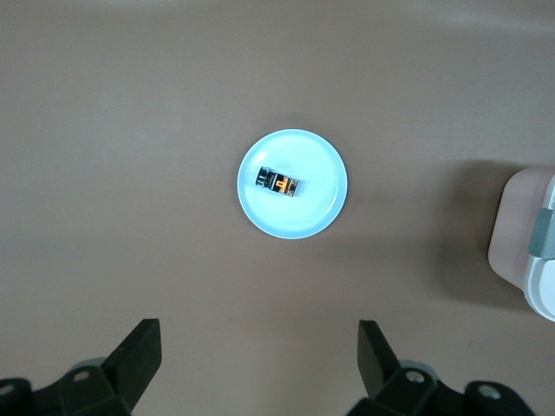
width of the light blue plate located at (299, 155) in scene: 19 centimeters
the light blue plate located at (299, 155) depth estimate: 58 centimeters
